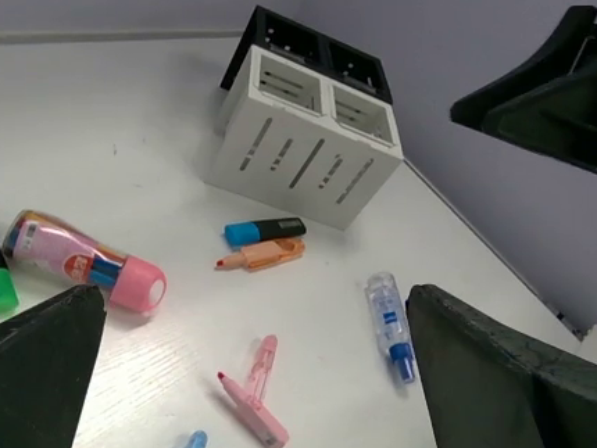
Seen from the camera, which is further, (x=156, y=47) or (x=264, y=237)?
(x=156, y=47)

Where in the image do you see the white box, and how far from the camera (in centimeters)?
[306, 144], 58.3 centimeters

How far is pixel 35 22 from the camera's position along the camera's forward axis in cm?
65.9

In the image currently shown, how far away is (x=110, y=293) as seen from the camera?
447 mm

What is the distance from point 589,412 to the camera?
0.066 m

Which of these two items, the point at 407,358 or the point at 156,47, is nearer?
the point at 407,358

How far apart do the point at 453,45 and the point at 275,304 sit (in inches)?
20.44

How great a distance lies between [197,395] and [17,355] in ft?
1.199

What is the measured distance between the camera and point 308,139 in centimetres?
57.7

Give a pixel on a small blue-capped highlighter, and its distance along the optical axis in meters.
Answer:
[264,230], 0.588 meters

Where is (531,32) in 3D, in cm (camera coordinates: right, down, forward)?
(31.8, -26.3, 76.0)

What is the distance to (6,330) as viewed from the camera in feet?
0.338

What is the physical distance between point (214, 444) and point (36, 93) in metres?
0.418

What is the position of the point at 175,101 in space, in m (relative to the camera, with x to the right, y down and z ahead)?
(-0.158, -0.156, 0.691)

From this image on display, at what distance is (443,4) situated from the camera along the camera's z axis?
0.826 metres

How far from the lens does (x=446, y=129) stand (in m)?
0.876

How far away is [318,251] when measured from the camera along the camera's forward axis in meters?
0.634

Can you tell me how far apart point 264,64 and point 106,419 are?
1.333 ft

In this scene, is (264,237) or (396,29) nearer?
(264,237)
